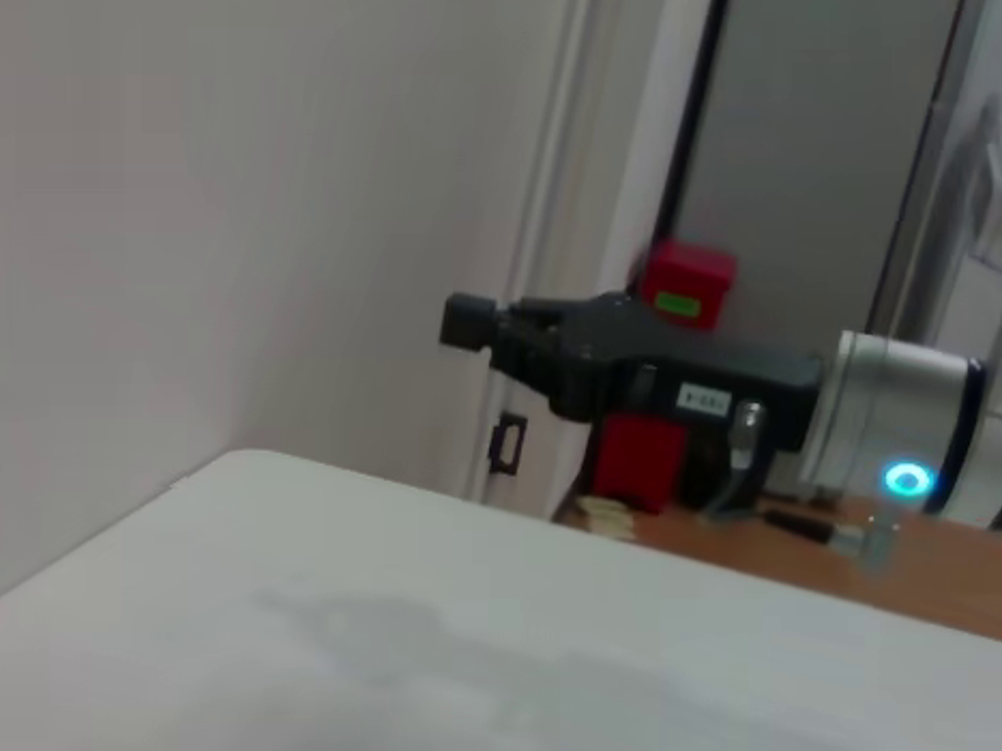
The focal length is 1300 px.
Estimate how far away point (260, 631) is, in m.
0.588
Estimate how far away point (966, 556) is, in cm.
285.3
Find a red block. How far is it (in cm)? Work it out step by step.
Position in the image: (687, 284)
Edges: (645, 267), (725, 297)
Apparent span = sqrt((725 - 645)^2 + (297 - 267)^2) = 85 px
True span ≈ 17.8 cm
Depth = focal length * true span / apparent span = 1300 * 17.8 / 85 = 272.2 cm
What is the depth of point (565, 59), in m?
1.441
